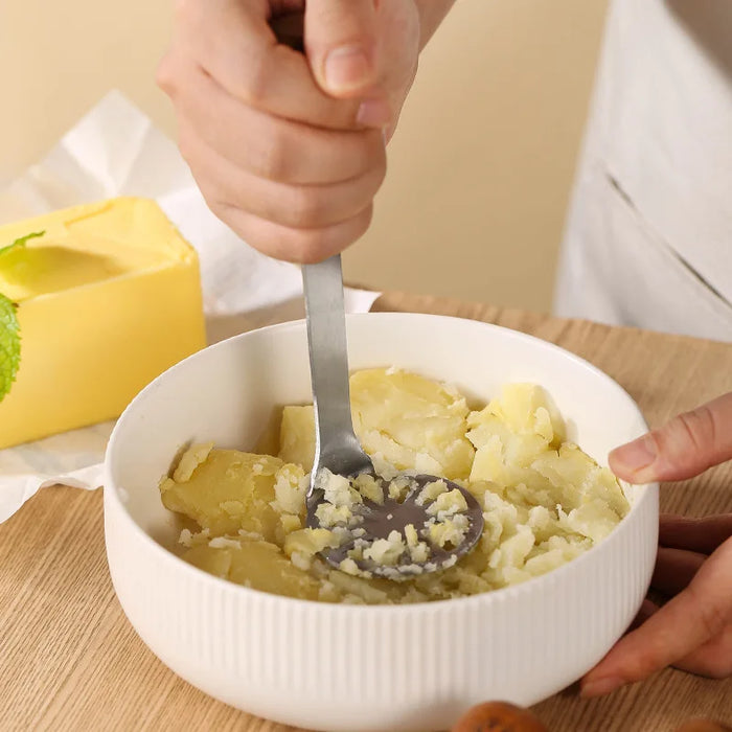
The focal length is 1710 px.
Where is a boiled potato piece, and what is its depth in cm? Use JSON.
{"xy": [254, 567], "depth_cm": 52.1}
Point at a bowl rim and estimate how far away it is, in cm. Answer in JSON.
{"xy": [384, 610], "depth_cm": 46.7}
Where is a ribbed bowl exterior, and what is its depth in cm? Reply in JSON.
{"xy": [381, 639], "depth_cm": 46.9}
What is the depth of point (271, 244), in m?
0.551
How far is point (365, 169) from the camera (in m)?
0.526
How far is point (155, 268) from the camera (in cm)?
72.1
